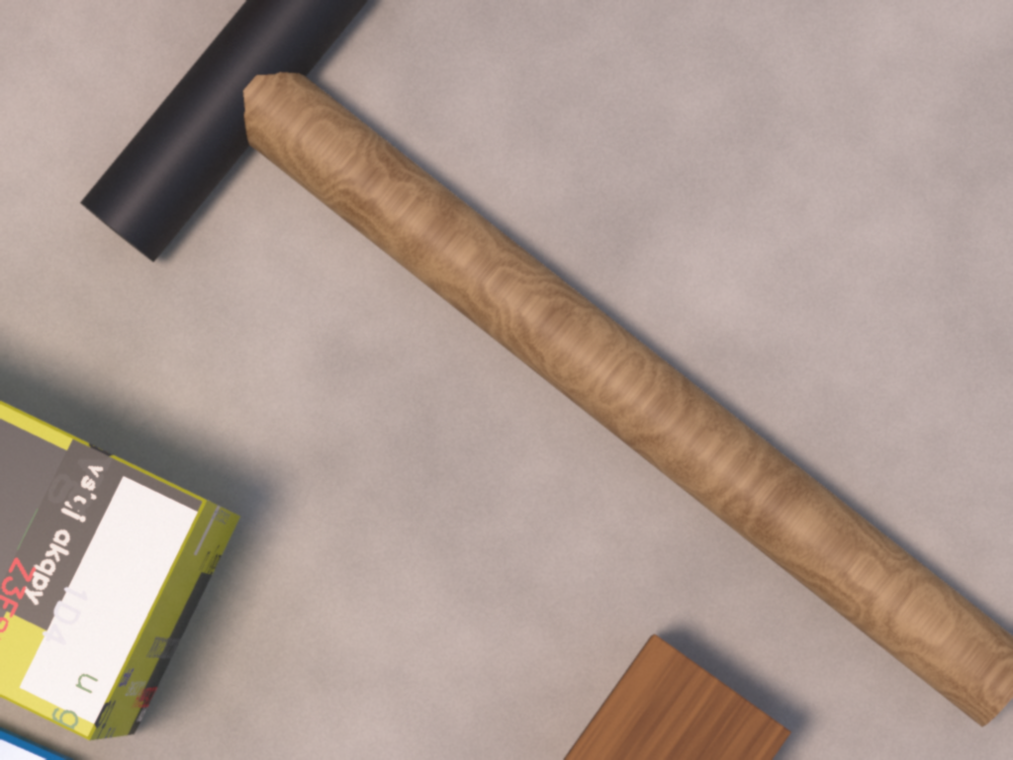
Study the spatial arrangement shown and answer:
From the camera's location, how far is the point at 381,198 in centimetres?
77.5

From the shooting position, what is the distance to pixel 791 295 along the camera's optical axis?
31.33 inches

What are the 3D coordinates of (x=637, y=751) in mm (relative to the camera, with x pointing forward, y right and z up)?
(746, 35, -99)

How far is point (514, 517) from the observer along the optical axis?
2.595 ft

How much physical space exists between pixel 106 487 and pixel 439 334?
0.121 metres

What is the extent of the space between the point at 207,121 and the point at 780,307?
0.554 ft

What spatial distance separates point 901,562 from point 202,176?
0.220 metres

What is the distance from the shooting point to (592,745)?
747mm

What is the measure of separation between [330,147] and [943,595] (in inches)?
8.17

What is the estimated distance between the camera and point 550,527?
790mm

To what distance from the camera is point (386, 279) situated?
0.799m

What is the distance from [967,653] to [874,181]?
137mm

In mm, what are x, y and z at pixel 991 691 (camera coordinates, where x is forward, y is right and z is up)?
(758, 131, -84)

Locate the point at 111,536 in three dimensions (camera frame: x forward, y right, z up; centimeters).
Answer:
(71.8, -10.1, -4.0)

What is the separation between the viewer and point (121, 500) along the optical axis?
0.719 meters

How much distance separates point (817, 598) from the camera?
2.581 feet

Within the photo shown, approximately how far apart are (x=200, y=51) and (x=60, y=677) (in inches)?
7.67

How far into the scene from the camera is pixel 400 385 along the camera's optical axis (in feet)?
2.610
